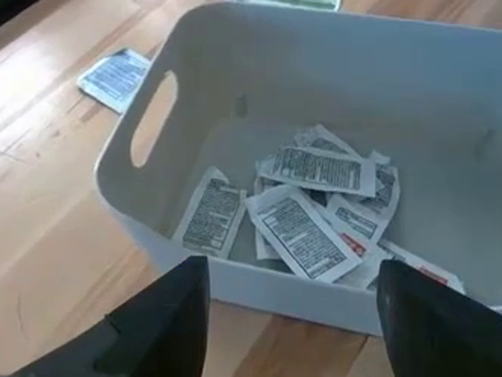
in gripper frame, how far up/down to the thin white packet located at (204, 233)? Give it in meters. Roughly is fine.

down by 0.05 meters

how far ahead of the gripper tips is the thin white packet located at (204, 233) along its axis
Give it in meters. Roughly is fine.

roughly 0.15 meters

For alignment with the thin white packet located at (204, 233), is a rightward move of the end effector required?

no

